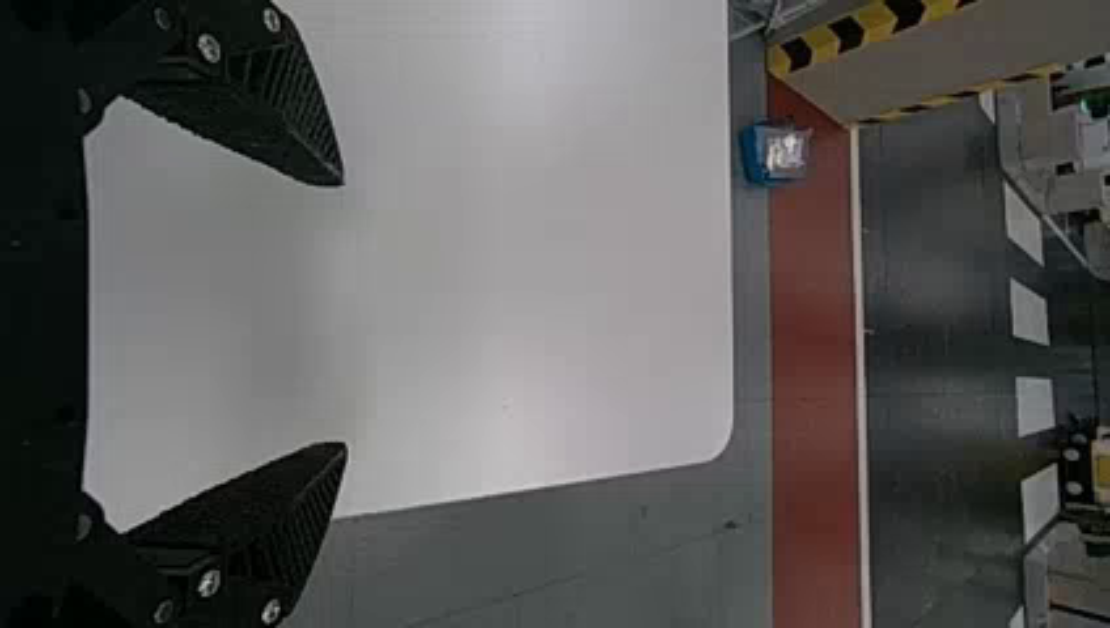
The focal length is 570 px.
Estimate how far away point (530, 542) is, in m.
1.348
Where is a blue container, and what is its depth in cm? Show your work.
Pixel: (757, 155)
Edges: (776, 124), (776, 181)
Size in the image = 181 - 124 = 57 px
True size ≈ 20.3 cm
Depth = focal length · true size / size in the image = 570 · 20.3 / 57 = 203.0 cm
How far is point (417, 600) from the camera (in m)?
1.148
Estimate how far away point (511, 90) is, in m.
0.343
